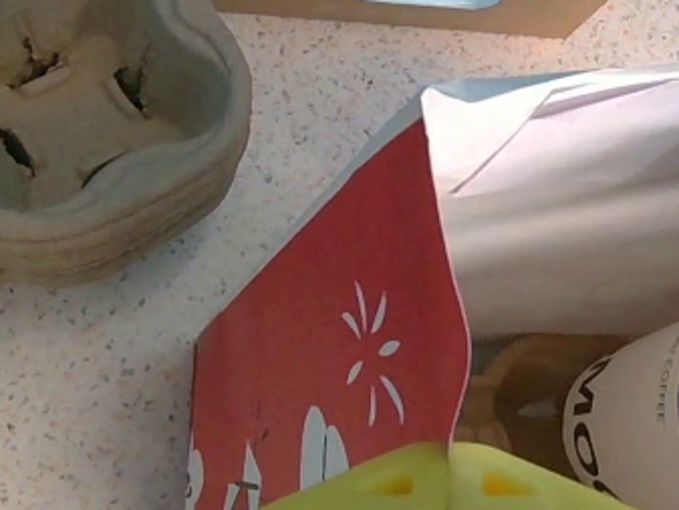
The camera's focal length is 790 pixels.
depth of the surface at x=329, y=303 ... 15 centimetres
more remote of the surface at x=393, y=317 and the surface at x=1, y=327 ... the surface at x=1, y=327
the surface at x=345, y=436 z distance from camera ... 13 centimetres
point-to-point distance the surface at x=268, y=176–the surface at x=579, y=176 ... 21 centimetres
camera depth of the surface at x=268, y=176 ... 37 centimetres
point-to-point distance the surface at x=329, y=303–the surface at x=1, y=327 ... 22 centimetres
